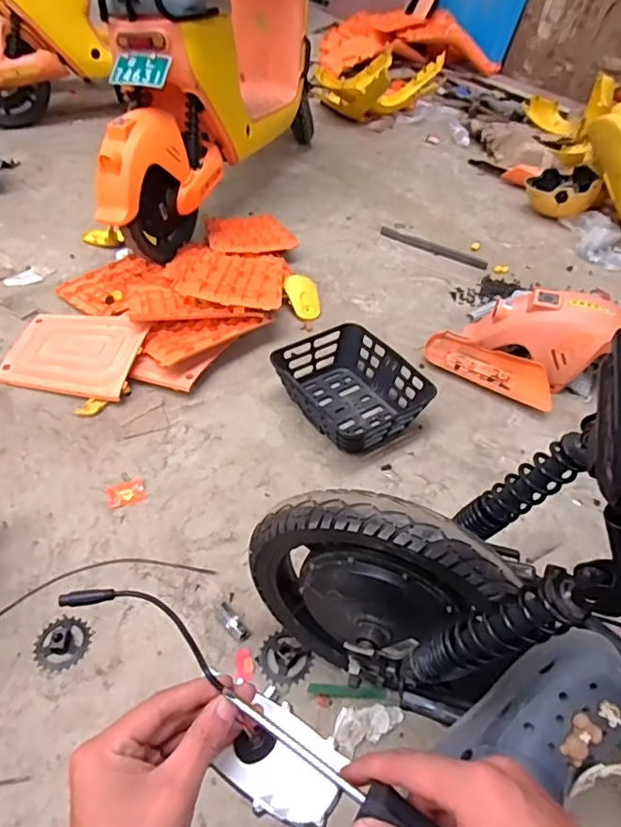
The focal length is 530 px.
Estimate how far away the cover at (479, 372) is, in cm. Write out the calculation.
Endpoints: (425, 342), (551, 393)
True size ≈ 34.7 cm
Size in pixels = √((551 − 425)² + (393 − 342)²) = 136 px
Depth = focal length × true size ÷ size in pixels = 530 × 34.7 ÷ 136 = 135.2 cm
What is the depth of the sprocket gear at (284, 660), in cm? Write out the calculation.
Endpoints: (263, 644), (304, 679)
True size ≈ 8.7 cm
Size in pixels = √((304 − 263)² + (679 − 644)²) = 54 px
Depth = focal length × true size ÷ size in pixels = 530 × 8.7 ÷ 54 = 85.4 cm
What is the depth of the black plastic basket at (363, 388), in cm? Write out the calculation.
Endpoints: (303, 338), (400, 435)
True size ≈ 32.0 cm
Size in pixels = √((400 − 303)² + (435 − 338)²) = 137 px
Depth = focal length × true size ÷ size in pixels = 530 × 32.0 ÷ 137 = 123.8 cm
